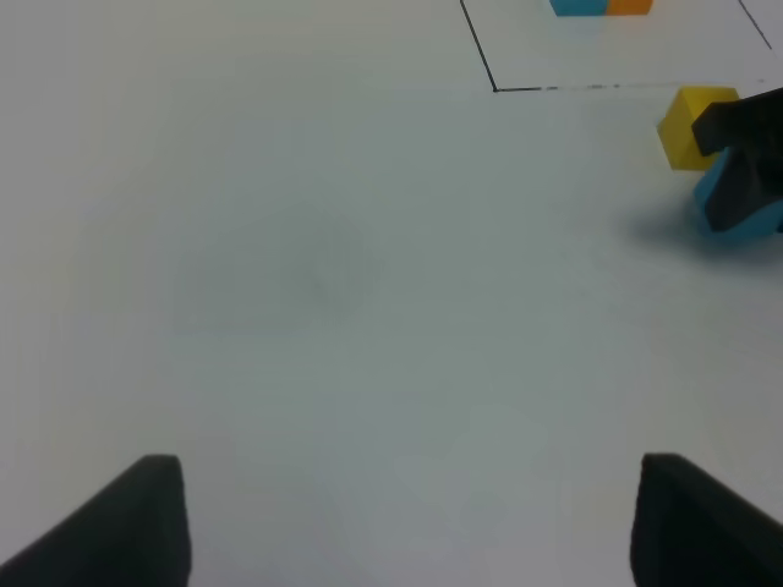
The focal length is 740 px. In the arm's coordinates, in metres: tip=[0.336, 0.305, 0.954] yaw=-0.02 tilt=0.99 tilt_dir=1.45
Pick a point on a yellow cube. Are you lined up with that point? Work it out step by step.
Yellow cube: at (680, 132)
Spot straight below the gripper: below the image
Offset right in the image ≈ 0.218 m
Offset up in the image ≈ 0.318 m
Image right, in the arm's axes = (cos(yaw), sin(yaw)) = (cos(-0.02), sin(-0.02)) = (1.000, -0.020)
Image up, in the arm's axes = (-sin(yaw), cos(yaw)) = (0.020, 1.000)
Move = offset right * image right + offset up * image up = 0.218 * (1.000, -0.020) + 0.318 * (0.020, 1.000) = (0.224, 0.314) m
New position = tip + move = (0.336, 0.305) + (0.224, 0.314) = (0.560, 0.619) m
Length of the move = sqrt(0.224^2 + 0.314^2) = 0.386 m
Lined up (within 0.02 m)? 0.386 >= 0.02, so no
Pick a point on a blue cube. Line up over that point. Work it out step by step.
Blue cube: at (761, 224)
Spot straight below the gripper: below the image
Offset right in the image ≈ 0.241 m
Offset up in the image ≈ 0.231 m
Image right, in the arm's axes = (cos(yaw), sin(yaw)) = (cos(-0.02), sin(-0.02)) = (1.000, -0.020)
Image up, in the arm's axes = (-sin(yaw), cos(yaw)) = (0.020, 1.000)
Move = offset right * image right + offset up * image up = 0.241 * (1.000, -0.020) + 0.231 * (0.020, 1.000) = (0.246, 0.226) m
New position = tip + move = (0.336, 0.305) + (0.246, 0.226) = (0.582, 0.531) m
Length of the move = sqrt(0.246^2 + 0.226^2) = 0.334 m
Lined up before the move (within 0.02 m)? 0.334 >= 0.02, so no
